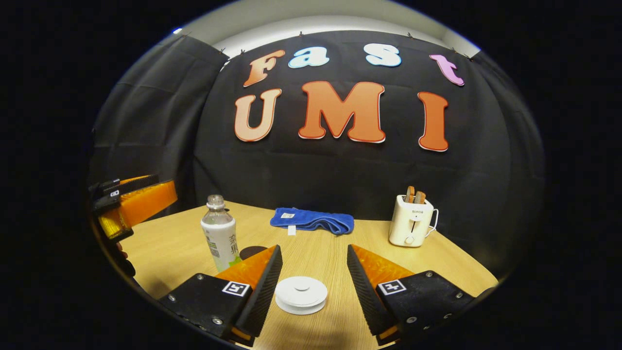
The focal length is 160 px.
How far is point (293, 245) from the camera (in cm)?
50.8
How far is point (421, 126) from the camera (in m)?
0.497
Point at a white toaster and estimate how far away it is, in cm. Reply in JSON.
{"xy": [410, 226], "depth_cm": 42.7}
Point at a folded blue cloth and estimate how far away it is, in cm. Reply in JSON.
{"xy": [313, 221], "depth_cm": 66.2}
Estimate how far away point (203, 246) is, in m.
0.410
